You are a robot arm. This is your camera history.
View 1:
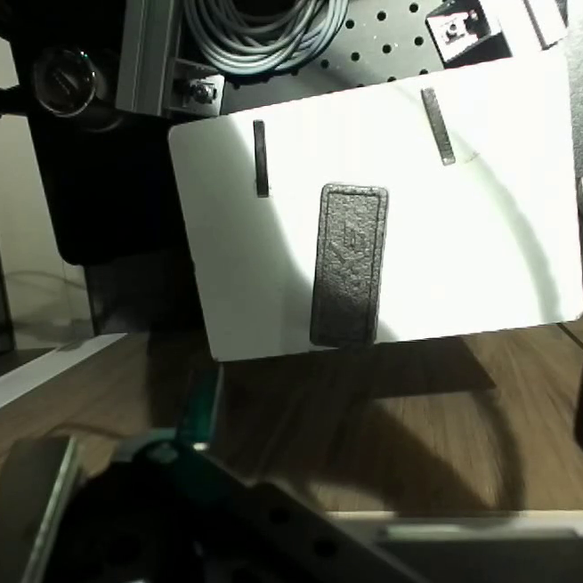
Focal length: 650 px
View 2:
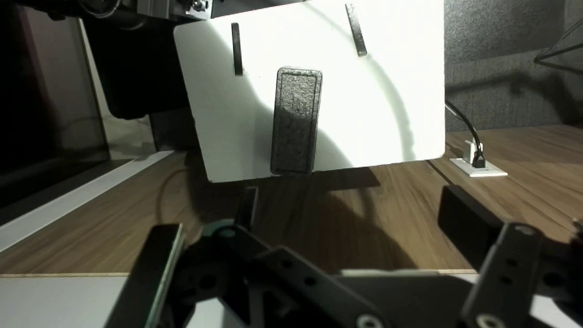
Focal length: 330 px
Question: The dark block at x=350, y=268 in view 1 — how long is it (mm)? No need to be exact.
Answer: 125 mm

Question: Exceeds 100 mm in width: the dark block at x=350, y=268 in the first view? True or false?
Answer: false

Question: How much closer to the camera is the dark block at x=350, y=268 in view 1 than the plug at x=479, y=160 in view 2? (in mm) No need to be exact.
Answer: 362 mm

